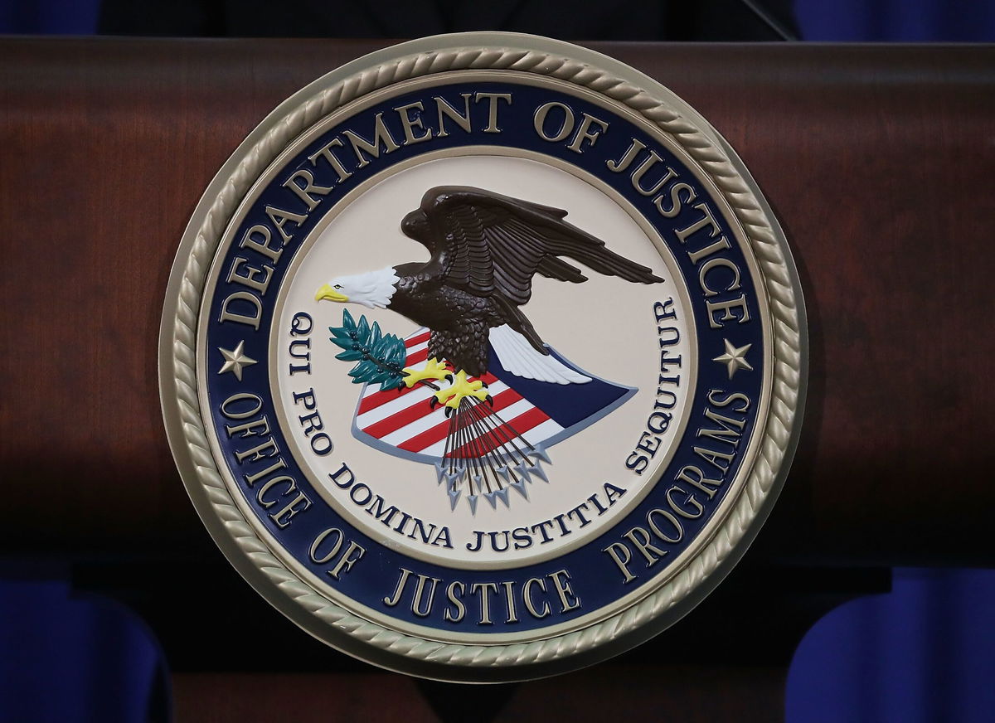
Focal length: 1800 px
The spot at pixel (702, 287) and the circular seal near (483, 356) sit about 0.134m from each other.
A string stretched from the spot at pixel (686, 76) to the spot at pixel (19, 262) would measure 0.413m.
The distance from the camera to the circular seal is 1.063m.
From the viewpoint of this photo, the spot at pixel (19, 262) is 1.070m away.
